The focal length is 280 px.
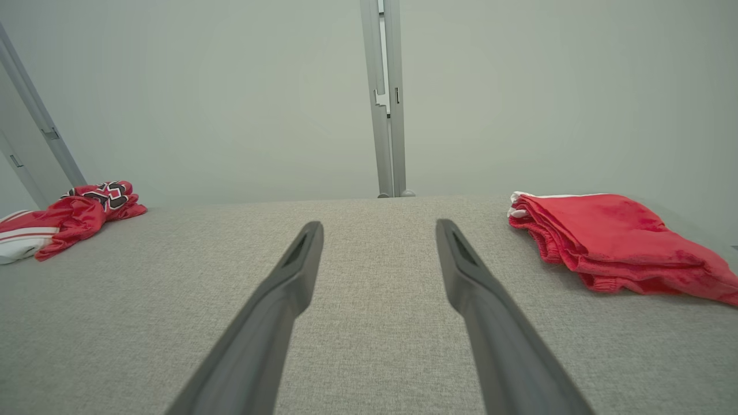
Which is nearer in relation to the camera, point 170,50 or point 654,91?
point 654,91

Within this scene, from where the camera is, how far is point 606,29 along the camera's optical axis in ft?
1.77

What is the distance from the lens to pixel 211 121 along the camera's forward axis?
0.74 metres

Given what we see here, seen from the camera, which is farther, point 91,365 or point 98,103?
point 98,103

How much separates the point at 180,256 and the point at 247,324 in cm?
36.1

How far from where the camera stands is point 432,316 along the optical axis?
24.2cm

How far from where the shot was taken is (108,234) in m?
0.45

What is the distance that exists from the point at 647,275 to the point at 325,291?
280 millimetres

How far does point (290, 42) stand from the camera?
633 millimetres

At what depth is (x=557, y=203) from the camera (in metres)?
0.31

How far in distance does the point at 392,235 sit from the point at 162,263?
0.29m

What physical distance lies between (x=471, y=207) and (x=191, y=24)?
0.74 meters

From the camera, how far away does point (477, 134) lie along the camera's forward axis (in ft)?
2.21

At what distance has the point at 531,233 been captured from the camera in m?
0.31

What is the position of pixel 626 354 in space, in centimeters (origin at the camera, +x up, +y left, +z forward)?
(-10.8, -18.7, 19.8)

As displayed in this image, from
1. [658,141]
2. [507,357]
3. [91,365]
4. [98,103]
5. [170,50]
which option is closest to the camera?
[507,357]

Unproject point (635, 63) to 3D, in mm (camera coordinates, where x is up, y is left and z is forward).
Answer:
(292, -545, 555)

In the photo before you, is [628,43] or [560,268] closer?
[560,268]

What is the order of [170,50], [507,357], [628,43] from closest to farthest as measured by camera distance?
1. [507,357]
2. [628,43]
3. [170,50]

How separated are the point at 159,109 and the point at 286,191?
40.0 cm

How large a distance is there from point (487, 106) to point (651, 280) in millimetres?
500

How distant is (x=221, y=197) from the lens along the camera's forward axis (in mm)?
853

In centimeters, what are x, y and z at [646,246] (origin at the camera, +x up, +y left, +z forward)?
(-3.5, -23.7, 23.4)
